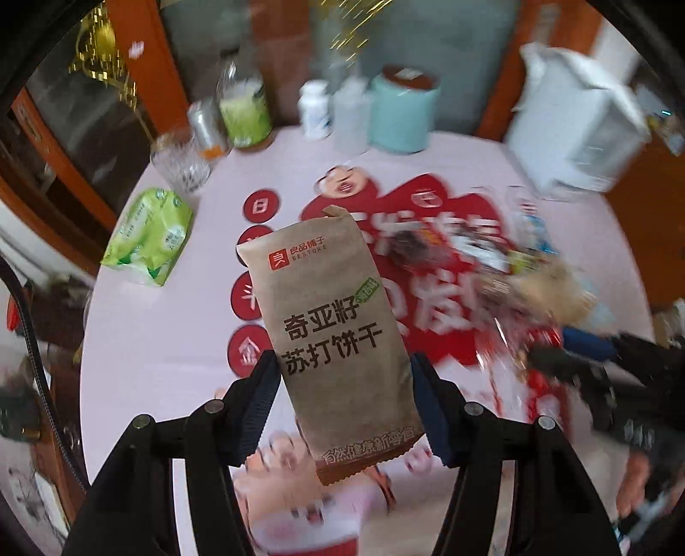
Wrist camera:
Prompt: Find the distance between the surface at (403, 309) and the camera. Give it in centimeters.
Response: About 28.8 cm.

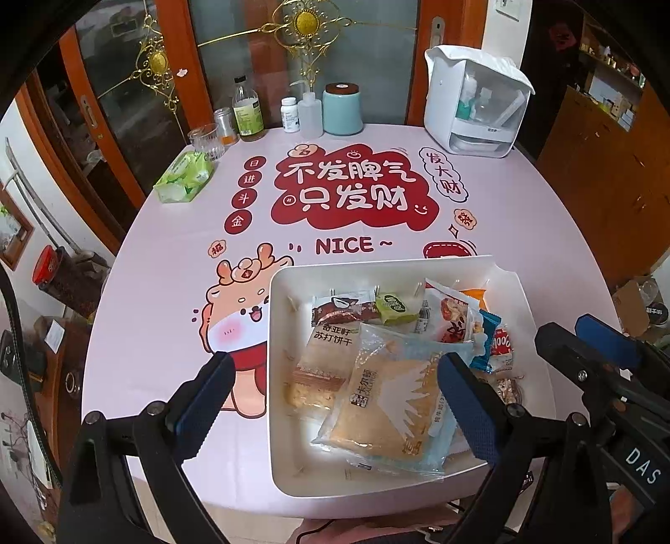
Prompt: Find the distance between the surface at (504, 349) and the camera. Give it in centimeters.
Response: About 27.1 cm.

